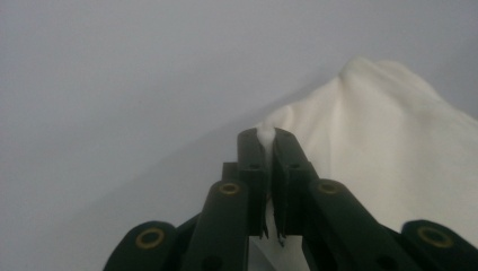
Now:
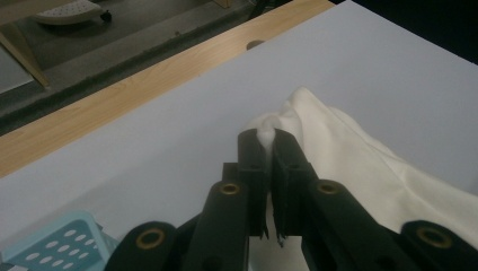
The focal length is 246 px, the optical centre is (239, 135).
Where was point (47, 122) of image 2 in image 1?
out of view
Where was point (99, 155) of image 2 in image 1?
out of view
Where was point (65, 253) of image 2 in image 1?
out of view
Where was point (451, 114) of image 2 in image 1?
out of view
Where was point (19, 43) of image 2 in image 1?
out of view
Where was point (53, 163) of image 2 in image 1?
out of view
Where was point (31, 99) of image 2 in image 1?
out of view
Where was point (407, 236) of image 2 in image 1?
on the gripper
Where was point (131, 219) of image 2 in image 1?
out of view
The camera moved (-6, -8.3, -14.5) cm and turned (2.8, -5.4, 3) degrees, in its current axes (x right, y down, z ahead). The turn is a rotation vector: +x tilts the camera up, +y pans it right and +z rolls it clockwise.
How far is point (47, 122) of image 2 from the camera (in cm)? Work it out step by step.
Same point in image 1: out of view, so can't triangulate
Depth by eye: about 38.3 cm
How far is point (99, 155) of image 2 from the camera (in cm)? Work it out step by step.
Same point in image 1: out of view, so can't triangulate
Depth by eye: about 32.9 cm
